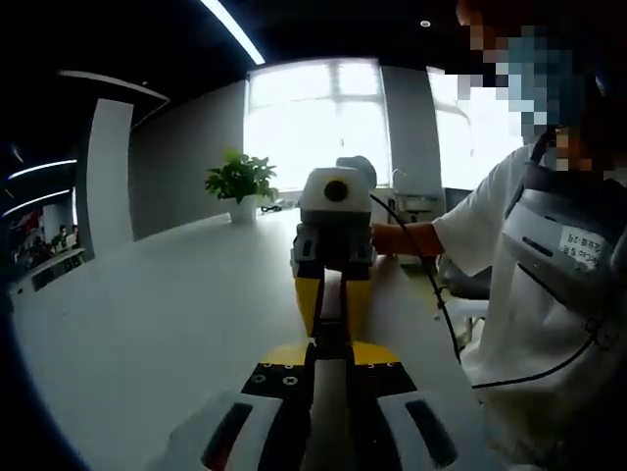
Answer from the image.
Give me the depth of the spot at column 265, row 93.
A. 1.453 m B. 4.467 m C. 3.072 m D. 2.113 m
D
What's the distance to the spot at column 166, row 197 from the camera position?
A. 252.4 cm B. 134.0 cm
A
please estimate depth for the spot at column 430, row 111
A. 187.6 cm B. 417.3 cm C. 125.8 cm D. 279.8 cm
A
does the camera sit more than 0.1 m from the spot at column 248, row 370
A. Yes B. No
A
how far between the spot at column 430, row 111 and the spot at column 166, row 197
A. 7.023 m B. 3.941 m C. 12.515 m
B
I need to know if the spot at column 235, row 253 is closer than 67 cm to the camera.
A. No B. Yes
B
